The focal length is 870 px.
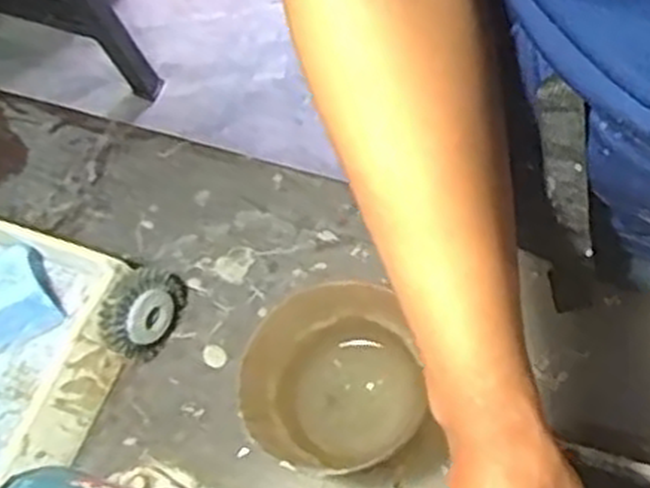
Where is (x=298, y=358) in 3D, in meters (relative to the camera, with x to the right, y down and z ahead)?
(-0.016, 0.078, 0.603)

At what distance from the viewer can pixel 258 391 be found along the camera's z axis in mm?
561

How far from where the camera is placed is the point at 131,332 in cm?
62.8

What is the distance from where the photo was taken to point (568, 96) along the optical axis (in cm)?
41.4

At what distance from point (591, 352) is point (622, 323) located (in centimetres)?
3.2

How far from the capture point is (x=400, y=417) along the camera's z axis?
58.0 cm

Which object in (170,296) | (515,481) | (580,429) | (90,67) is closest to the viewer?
(515,481)

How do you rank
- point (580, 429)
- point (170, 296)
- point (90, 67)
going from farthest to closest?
point (90, 67)
point (170, 296)
point (580, 429)

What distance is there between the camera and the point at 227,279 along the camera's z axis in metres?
0.674

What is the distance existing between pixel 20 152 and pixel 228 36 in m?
0.954

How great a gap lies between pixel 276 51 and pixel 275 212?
3.248 ft

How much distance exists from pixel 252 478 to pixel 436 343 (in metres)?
0.243

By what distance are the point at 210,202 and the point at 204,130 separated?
0.916 metres

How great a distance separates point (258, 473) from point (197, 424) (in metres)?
0.058

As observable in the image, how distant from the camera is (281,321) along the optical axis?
0.574m

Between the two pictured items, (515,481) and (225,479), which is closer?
(515,481)

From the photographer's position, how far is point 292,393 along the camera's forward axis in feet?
1.961

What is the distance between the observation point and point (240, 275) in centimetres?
67.5

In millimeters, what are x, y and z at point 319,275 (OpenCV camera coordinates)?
(-2, 24, 664)

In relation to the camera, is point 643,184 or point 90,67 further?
point 90,67

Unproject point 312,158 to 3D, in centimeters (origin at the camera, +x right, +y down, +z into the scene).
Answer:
(-1.5, -14.2, 153.3)

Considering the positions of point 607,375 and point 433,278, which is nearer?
point 433,278

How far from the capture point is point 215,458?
62.5 cm
